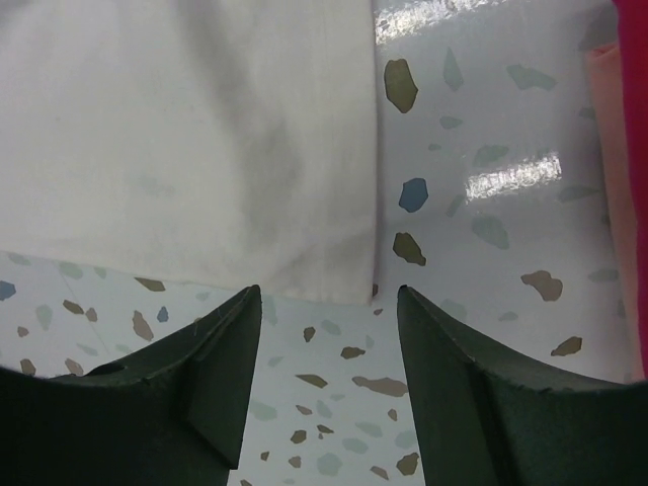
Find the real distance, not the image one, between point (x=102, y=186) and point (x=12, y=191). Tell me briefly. distance from point (x=102, y=186) to point (x=12, y=191) is roughly 5.8cm
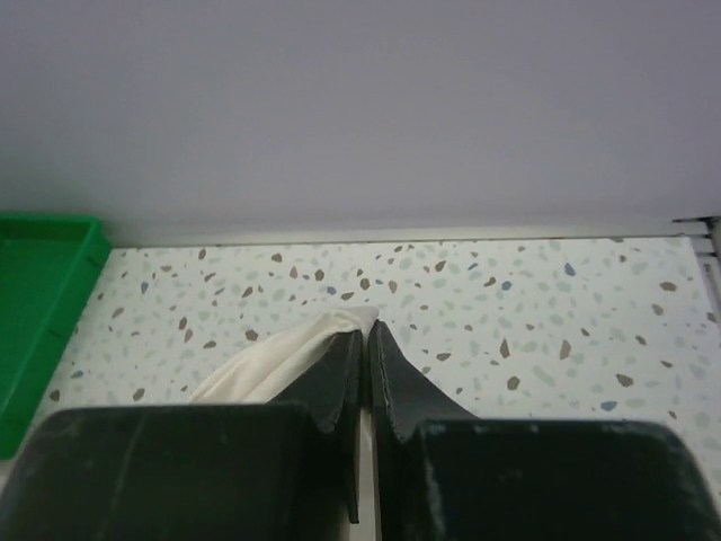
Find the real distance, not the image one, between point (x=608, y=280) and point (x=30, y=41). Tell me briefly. distance from point (x=608, y=280) to point (x=30, y=41) is roughly 72.4cm
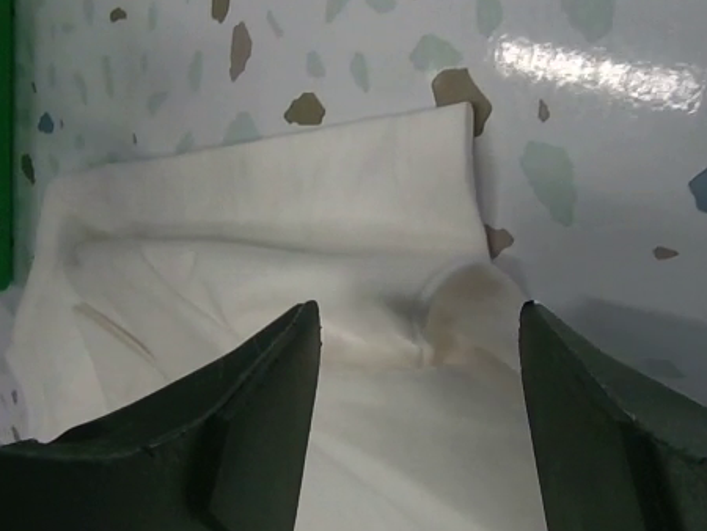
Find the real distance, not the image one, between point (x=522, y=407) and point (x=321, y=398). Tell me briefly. distance from point (x=522, y=407) to point (x=321, y=398) is roughly 7.3cm
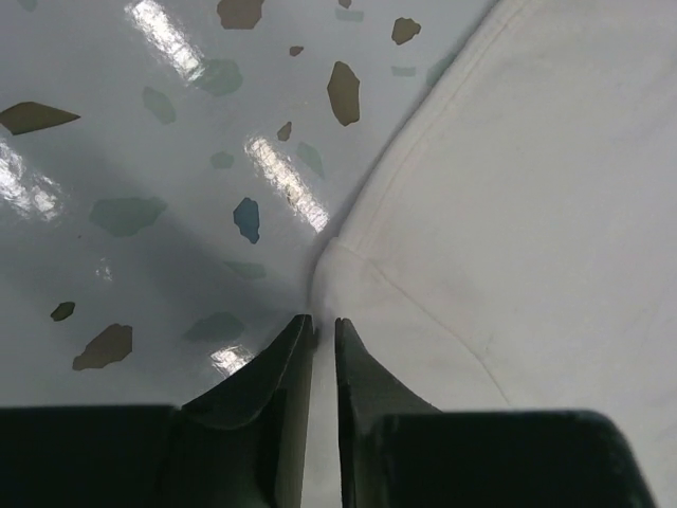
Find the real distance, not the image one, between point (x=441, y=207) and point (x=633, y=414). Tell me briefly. distance from point (x=441, y=207) to point (x=633, y=414) is roughly 23.0cm
